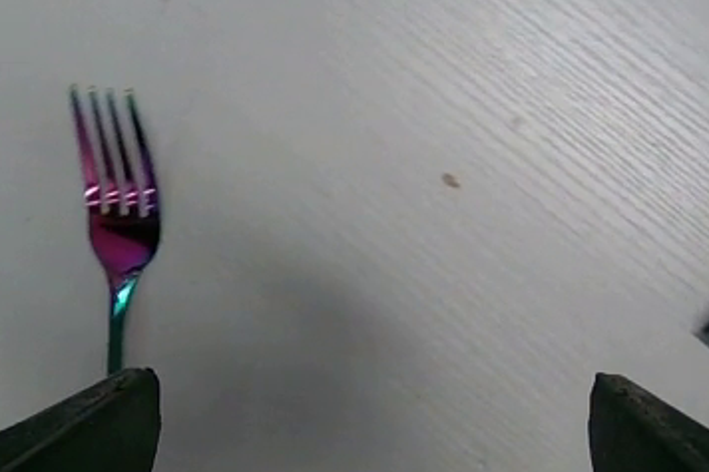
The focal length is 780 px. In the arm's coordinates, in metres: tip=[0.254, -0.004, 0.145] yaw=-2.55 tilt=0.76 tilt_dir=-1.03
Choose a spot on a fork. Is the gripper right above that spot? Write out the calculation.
Fork: pixel (122, 194)
Where the gripper would land: (368, 302)
Error right in the picture ≈ -0.087 m
Error up in the picture ≈ 0.039 m
Picture right, in the arm's axes = (cos(yaw), sin(yaw)) = (cos(-2.55), sin(-2.55)) = (-0.830, -0.558)
Picture up, in the arm's axes = (-sin(yaw), cos(yaw)) = (0.558, -0.830)
Move = error right × picture right + error up × picture up = -0.087 × (-0.830, -0.558) + 0.039 × (0.558, -0.830) = (0.094, 0.016) m
Goal = tip + move = (0.254, -0.004) + (0.094, 0.016) = (0.348, 0.012) m
Length of the move = √(0.094² + 0.016²) = 0.095 m
Lined up (within 0.02 m)? 0.095 ≥ 0.02, so no
